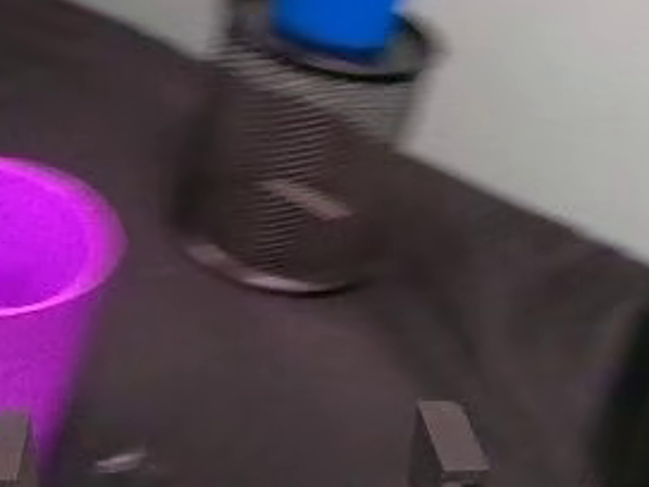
**Question:** I need to know: is the point at (3, 247) over 10 centimeters from the camera? Return JSON.
**Answer:** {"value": true}

**Question:** I need to know: is the point at (270, 37) over 10 centimeters from the camera? Return JSON.
**Answer:** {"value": true}

**Question:** I need to know: is the point at (60, 268) over 50 centimeters from the camera? Return JSON.
**Answer:** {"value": false}

**Question:** I need to know: is the point at (110, 471) over 10 centimeters from the camera? Return JSON.
**Answer:** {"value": true}

**Question:** I need to know: is the point at (590, 340) over 60 centimeters from the camera? Return JSON.
**Answer:** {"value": false}

**Question:** I need to know: is the point at (268, 290) over 20 centimeters from the camera? Return JSON.
**Answer:** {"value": true}

**Question:** Estimate how far from the lens the point at (44, 256) is. Answer in cm. Return JSON.
**Answer:** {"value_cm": 25.6}

